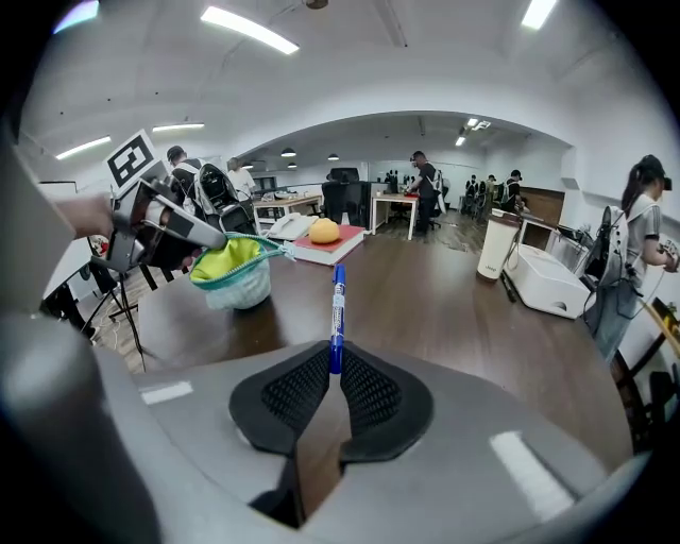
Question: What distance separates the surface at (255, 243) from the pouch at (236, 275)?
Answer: 5.2 centimeters

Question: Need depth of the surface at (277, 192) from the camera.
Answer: 270.2 centimeters

